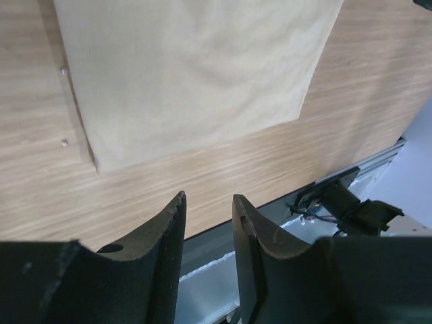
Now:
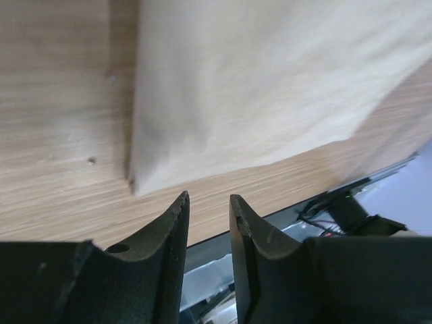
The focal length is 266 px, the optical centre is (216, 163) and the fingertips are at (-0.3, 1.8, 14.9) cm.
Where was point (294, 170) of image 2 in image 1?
[263, 156]
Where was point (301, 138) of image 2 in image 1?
[242, 118]
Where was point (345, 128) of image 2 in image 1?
[289, 108]
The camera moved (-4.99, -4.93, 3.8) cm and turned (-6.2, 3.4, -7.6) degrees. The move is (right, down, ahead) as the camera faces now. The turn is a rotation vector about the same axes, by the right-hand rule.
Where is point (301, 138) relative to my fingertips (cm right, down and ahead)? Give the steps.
Match in image 1: (242, 118)
Lens distortion: small
With the camera's turn undone = (242, 118) rotated by (6.2, -3.4, 7.6) degrees = (234, 91)
Shift in x = 234 - 301 = -67 px
Pixels from centre = 234 - 216 = 18 px
Depth = (focal length * move right - pixels from centre * move ahead) / shift = (266 * (-4.99) - 18 * 3.8) / (-67) = (-1327.34 - 68.4) / (-67) = -1395.74 / (-67) = 20.8 cm
Right of the camera = (x - centre x) * depth / focal length = (301 - 216) * 20.8 / 266 = 6.6 cm
Down from the camera = (y - centre y) * depth / focal length = (138 - 163) * 20.8 / 266 = -2.0 cm
From the fingertips = (right, down, depth) - fingertips = (6.6, -2.0, 20.8) - (-0.3, 1.8, 14.9) = (6.9, -3.8, 5.9) cm
Would closing now pinch that exact spot? no
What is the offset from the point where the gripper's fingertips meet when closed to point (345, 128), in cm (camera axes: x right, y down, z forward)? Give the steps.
Match in image 1: (289, 108)
Lens distortion: small
With the camera's turn undone = (289, 108) rotated by (6.2, -3.4, 7.6) degrees = (283, 88)
Shift in x = 283 - 345 = -62 px
Pixels from centre = 283 - 216 = 67 px
Depth = (focal length * move right - pixels from centre * move ahead) / shift = (266 * (-4.99) - 67 * 3.8) / (-62) = (-1327.34 - 254.6) / (-62) = -1581.94 / (-62) = 25.5 cm
Right of the camera = (x - centre x) * depth / focal length = (345 - 216) * 25.5 / 266 = 12.4 cm
Down from the camera = (y - centre y) * depth / focal length = (128 - 163) * 25.5 / 266 = -3.4 cm
From the fingertips = (right, down, depth) - fingertips = (12.4, -3.4, 25.5) - (-0.3, 1.8, 14.9) = (12.7, -5.2, 10.6) cm
Would closing now pinch that exact spot? no
